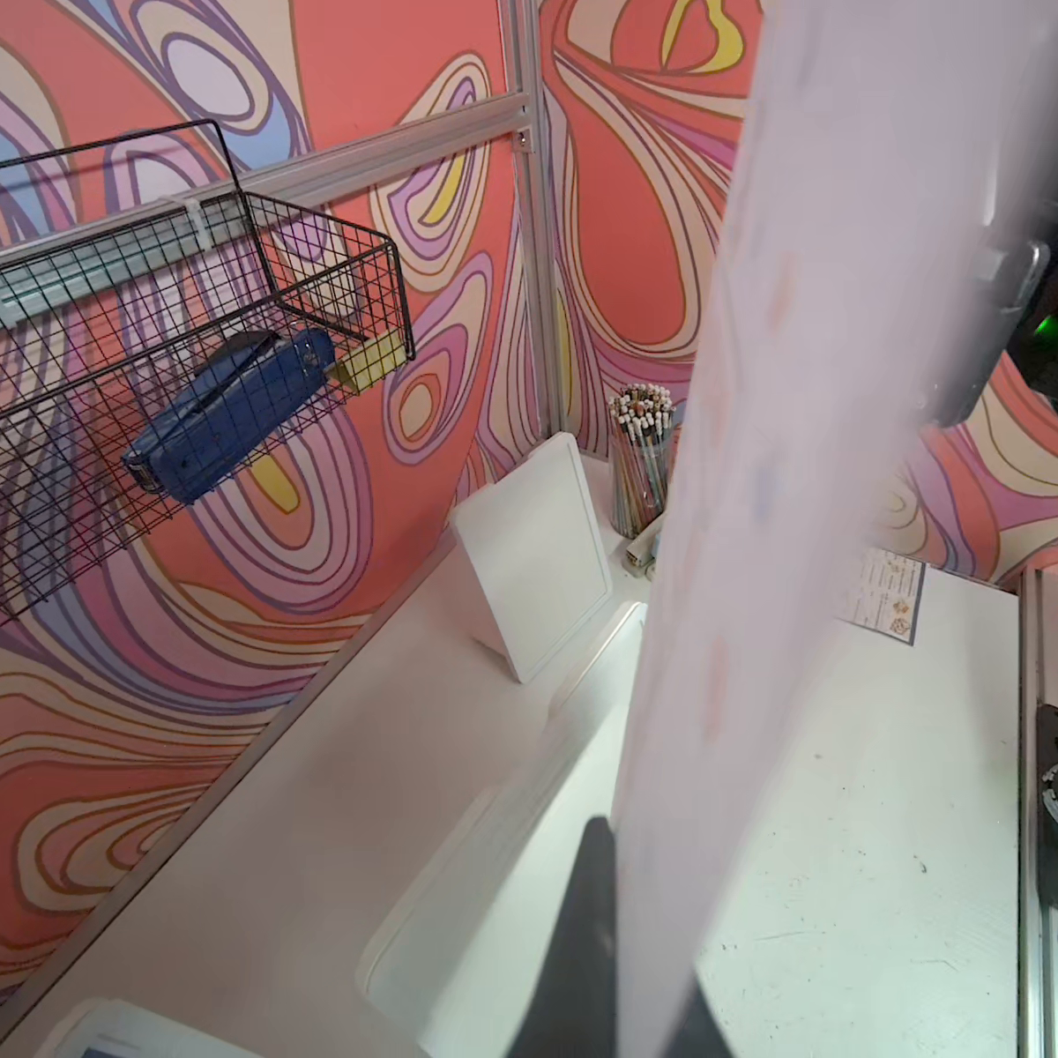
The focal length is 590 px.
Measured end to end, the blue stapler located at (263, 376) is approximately 144mm.
